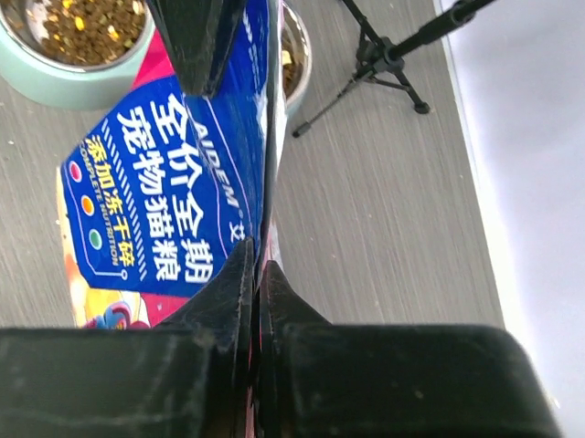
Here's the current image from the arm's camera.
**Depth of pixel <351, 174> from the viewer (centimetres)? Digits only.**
48.5

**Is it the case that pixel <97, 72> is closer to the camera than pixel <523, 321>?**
yep

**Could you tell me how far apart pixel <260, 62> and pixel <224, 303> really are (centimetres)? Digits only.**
6.5

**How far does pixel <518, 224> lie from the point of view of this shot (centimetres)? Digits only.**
55.7

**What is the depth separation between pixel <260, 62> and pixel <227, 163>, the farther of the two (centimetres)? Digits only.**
3.1

